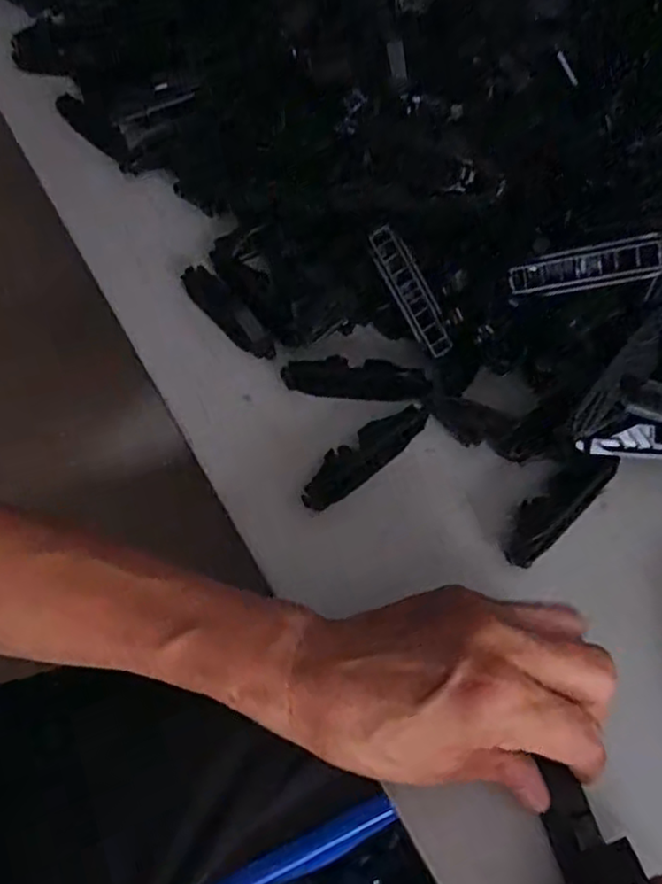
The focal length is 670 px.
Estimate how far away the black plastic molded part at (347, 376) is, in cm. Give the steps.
Endpoints: (280, 372), (431, 385)
Actual size ~ 8.5 cm
Apparent size = sqrt((431 - 280)**2 + (385 - 372)**2) = 152 px
Depth = focal length * actual size / apparent size = 670 * 8.5 / 152 = 37.5 cm
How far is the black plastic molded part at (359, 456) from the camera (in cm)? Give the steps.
Endpoints: (301, 501), (424, 408)
Actual size ~ 8.0 cm
Apparent size = sqrt((424 - 301)**2 + (501 - 408)**2) = 154 px
Depth = focal length * actual size / apparent size = 670 * 8.0 / 154 = 34.8 cm
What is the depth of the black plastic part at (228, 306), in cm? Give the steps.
Endpoints: (185, 269), (273, 358)
Actual size ~ 7.4 cm
Apparent size = sqrt((273 - 185)**2 + (358 - 269)**2) = 125 px
Depth = focal length * actual size / apparent size = 670 * 7.4 / 125 = 39.7 cm
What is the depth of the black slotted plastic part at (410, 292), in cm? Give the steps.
Endpoints: (377, 228), (445, 354)
Actual size ~ 7.8 cm
Apparent size = sqrt((445 - 377)**2 + (354 - 228)**2) = 143 px
Depth = focal length * actual size / apparent size = 670 * 7.8 / 143 = 36.5 cm
